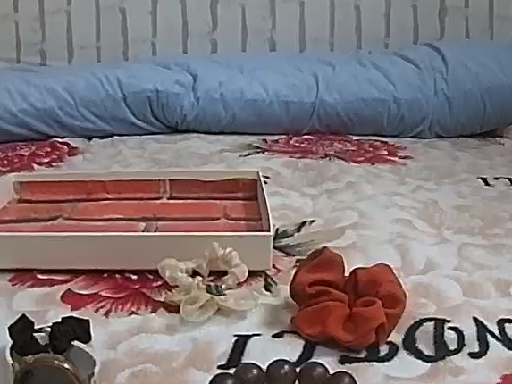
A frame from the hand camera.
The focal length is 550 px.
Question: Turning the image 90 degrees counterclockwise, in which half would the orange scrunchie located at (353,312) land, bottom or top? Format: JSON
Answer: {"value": "top"}

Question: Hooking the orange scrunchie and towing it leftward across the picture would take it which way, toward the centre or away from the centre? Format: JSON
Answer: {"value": "toward the centre"}

